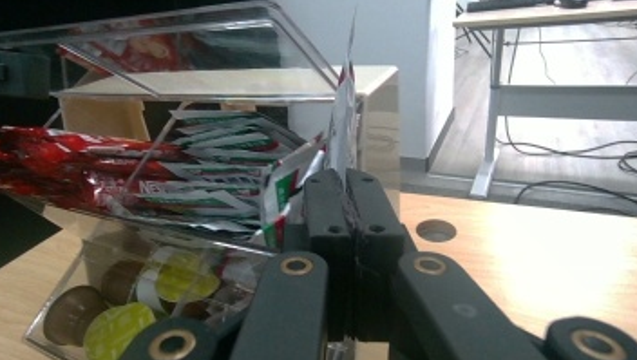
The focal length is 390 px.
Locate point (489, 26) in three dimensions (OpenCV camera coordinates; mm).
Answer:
(631, -569, 1468)

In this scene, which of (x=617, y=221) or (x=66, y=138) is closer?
(x=66, y=138)

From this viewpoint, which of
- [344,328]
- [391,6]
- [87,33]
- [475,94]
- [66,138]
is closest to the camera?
[344,328]

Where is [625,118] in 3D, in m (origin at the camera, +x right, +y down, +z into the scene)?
(1.263, -0.254, 1.652)

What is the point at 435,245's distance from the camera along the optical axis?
0.485 metres

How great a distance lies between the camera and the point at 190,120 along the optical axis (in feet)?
0.850

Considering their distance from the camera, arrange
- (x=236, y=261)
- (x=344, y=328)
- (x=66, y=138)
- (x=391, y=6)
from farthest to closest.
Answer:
(x=391, y=6)
(x=236, y=261)
(x=66, y=138)
(x=344, y=328)

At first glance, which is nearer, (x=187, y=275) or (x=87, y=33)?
(x=87, y=33)

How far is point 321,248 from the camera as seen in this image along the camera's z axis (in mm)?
80

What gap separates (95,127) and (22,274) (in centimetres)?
31.7

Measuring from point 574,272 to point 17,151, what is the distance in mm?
509

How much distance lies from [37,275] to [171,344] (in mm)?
589

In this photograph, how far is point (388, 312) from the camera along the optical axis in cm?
8.0

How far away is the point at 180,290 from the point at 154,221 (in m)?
0.121

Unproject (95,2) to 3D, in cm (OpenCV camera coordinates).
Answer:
(-82.6, -65.6, 141.3)

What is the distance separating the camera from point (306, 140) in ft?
0.801

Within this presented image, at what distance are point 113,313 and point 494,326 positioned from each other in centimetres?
32.3

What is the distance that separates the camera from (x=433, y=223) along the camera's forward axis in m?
0.525

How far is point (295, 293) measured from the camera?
0.200ft

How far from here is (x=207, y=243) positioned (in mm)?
198

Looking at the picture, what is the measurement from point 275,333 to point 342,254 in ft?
0.100

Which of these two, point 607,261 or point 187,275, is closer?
point 187,275

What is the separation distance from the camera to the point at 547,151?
2057 mm
